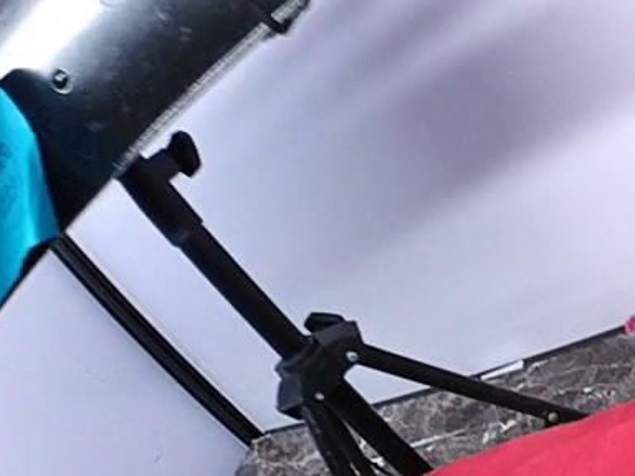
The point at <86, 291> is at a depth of 90.8 cm.
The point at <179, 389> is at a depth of 95.7 cm.
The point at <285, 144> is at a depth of 62.0 cm.
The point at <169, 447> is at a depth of 89.1 cm.
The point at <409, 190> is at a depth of 59.1 cm.
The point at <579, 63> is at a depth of 44.7 cm.
